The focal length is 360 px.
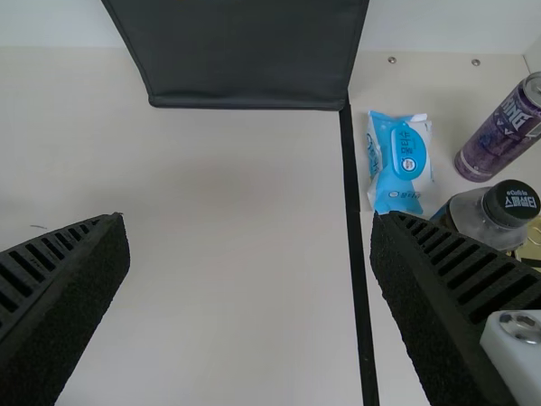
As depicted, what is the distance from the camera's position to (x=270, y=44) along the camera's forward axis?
43.5cm

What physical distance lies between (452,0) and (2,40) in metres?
0.720

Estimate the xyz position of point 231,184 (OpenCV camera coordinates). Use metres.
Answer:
(-0.053, -0.025, 0.488)

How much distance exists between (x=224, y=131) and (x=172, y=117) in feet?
0.278

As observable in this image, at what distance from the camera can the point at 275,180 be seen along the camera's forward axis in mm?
491

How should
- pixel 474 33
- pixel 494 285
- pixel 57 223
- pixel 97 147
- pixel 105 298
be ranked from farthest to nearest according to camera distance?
pixel 474 33
pixel 97 147
pixel 57 223
pixel 105 298
pixel 494 285

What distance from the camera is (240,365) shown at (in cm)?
39.5

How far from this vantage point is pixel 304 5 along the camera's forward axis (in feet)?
1.259

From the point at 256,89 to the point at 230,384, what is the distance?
382 millimetres

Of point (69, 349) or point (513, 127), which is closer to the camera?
point (69, 349)

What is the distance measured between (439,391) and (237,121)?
0.496 meters

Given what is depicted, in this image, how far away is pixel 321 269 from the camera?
440mm

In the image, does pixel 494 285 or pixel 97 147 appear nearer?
pixel 494 285

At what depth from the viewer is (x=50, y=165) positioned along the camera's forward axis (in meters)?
0.502

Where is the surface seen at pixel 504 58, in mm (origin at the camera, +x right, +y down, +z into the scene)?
(399, -246, 590)

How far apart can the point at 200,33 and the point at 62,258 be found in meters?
0.397

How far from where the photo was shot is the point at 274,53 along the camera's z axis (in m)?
0.448

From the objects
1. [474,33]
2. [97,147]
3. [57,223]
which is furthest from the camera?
[474,33]

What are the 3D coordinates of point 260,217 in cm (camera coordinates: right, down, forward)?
(-1.3, 1.9, 46.8)

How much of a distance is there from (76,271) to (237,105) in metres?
0.480

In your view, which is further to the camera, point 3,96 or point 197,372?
point 3,96

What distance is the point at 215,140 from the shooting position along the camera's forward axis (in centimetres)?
51.8

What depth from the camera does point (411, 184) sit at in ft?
1.417
